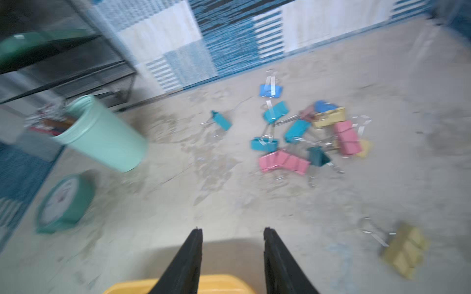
If you faced the camera, which of your ears, right or left, would be farther from the lone yellow clip seen at (405, 249)?
1. right 2. left
Answer: 1. right
Suppose you skip the lone yellow clip seen at (405, 249) except when it is farther from the camera than the lone teal clip seen at (221, 120). Do you skip the lone yellow clip seen at (405, 249)?
1. no 2. yes
Answer: 2. yes
Nudging the lone yellow clip seen at (405, 249) sideways with fingers on its right side in the camera's view: toward the gripper or away from the gripper?
1. away from the gripper 2. toward the gripper
Answer: 2. toward the gripper
Which of the lone teal clip seen at (221, 120) or the lone yellow clip seen at (405, 249) sits with a smaller gap to the image's upper border?
1. the lone yellow clip 2. the lone teal clip
Answer: 2. the lone teal clip
